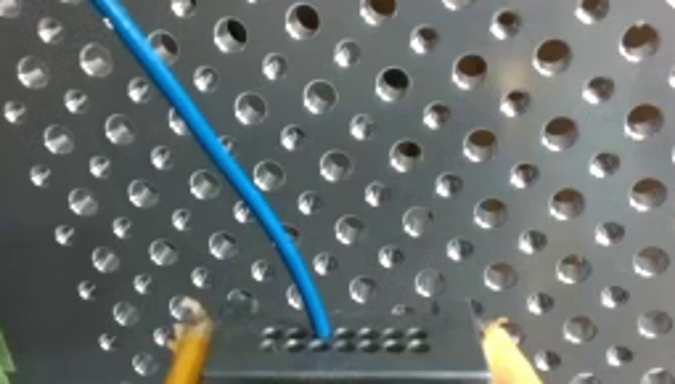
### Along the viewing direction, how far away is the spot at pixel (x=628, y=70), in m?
approx. 0.200 m

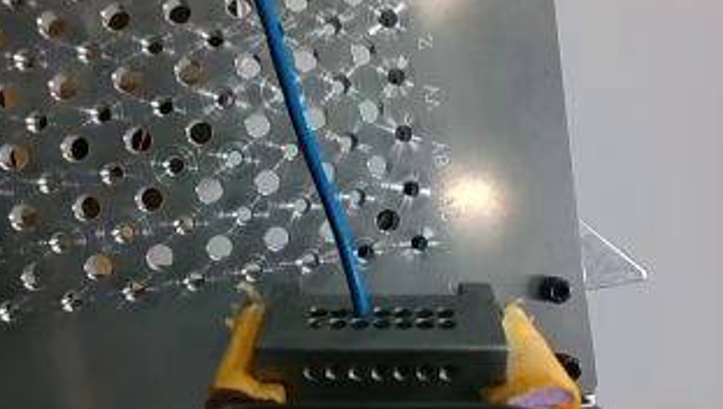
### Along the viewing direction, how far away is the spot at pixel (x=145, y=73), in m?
approx. 0.237 m

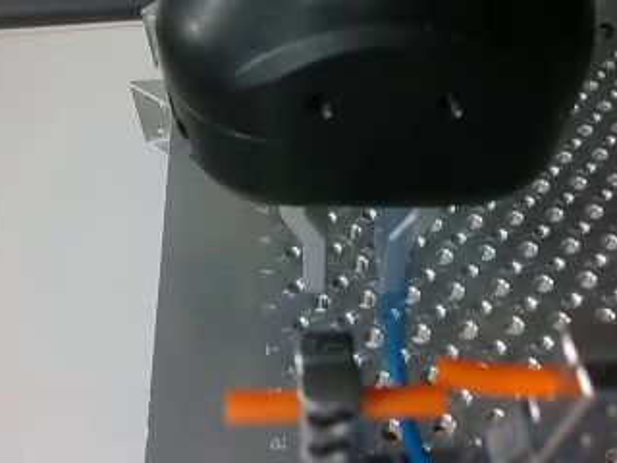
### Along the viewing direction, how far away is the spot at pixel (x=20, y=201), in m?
approx. 0.331 m

